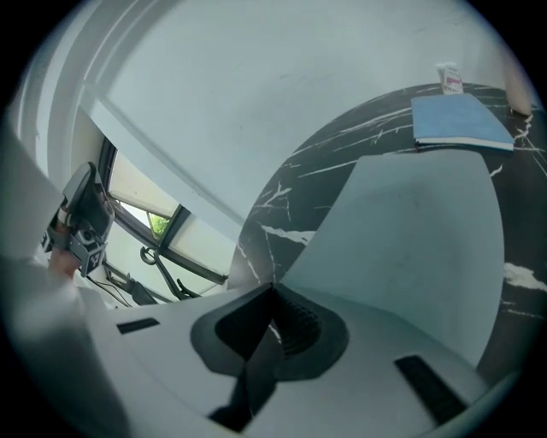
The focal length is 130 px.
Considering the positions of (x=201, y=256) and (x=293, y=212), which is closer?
(x=293, y=212)

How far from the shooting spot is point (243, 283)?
7.63 inches

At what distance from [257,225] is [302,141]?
394mm

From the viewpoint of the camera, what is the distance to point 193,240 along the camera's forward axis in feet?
3.604

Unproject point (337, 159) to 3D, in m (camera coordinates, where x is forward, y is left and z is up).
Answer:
(0.225, -0.122, 0.116)

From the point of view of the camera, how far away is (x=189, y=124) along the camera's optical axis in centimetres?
36.9

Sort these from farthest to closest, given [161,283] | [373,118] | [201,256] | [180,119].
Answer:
[161,283] → [201,256] → [180,119] → [373,118]

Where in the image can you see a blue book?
(461, 120)

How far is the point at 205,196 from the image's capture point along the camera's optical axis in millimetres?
527

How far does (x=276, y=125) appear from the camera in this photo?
1.371 feet

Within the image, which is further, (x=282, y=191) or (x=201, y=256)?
(x=201, y=256)

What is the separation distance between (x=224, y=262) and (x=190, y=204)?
3.224 feet

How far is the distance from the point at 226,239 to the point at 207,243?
20.1 cm

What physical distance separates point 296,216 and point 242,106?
454mm

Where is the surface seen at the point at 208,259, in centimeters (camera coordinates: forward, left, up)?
(128.0, 72.5, -44.5)

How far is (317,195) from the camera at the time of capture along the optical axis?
0.200 m

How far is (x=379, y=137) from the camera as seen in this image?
0.173 metres

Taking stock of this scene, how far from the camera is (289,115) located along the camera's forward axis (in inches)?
15.76
